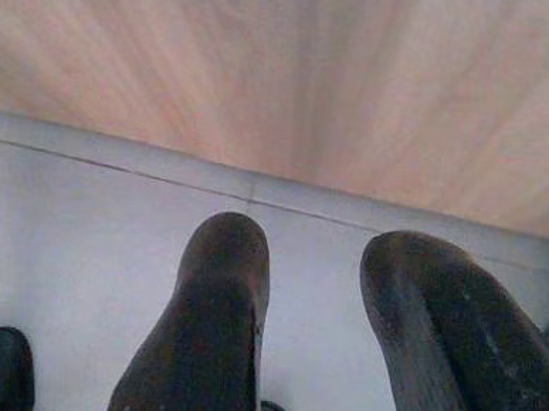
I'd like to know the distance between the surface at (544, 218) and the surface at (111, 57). Looks like 44.2 cm.
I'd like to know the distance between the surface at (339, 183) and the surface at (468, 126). Looks like 23.4 cm.
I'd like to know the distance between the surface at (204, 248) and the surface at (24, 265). Looks like 66.4 cm.
